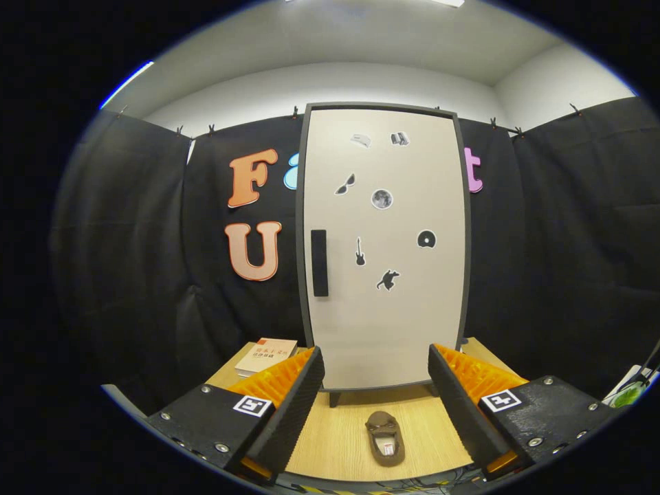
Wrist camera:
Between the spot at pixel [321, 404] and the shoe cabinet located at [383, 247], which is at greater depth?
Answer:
The spot at pixel [321, 404]
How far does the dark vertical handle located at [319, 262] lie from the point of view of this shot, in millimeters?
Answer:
397 mm
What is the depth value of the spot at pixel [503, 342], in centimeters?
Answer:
88.0 cm
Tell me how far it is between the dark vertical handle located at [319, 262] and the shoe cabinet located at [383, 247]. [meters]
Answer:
0.118 m
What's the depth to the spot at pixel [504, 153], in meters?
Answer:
0.860 m
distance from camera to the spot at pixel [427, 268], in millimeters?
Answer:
389 mm
